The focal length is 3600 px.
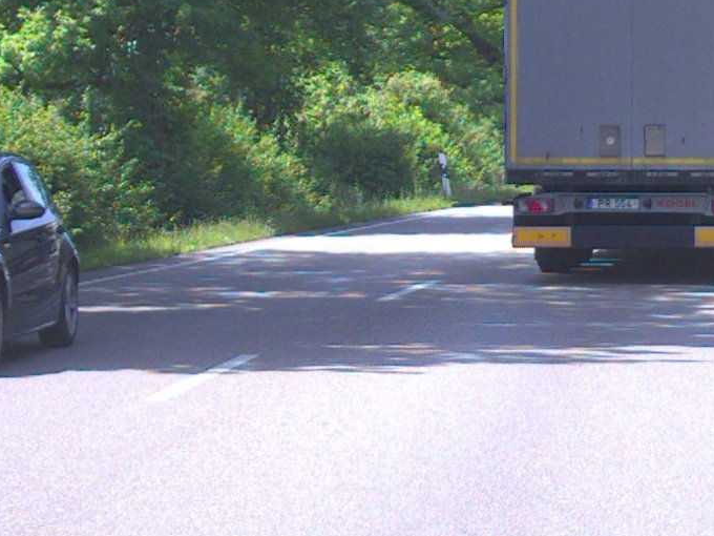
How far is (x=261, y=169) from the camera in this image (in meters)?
59.6

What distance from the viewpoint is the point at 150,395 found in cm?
2092

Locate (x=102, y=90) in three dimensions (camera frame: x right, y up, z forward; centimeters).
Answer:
(-407, 282, 5787)

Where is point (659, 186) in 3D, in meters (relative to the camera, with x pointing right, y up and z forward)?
(3.22, 0.85, 38.15)

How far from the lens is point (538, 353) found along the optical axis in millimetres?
24762

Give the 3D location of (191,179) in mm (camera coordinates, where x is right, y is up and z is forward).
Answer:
(-2436, 1305, 53366)

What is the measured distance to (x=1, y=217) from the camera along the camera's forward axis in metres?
24.7

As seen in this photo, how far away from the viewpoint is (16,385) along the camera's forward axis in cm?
2175

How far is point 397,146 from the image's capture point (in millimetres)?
70010

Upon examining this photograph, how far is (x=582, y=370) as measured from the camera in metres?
23.1

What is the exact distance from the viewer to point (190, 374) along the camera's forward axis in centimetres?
2268

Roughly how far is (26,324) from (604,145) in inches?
472

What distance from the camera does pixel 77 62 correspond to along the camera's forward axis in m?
50.7
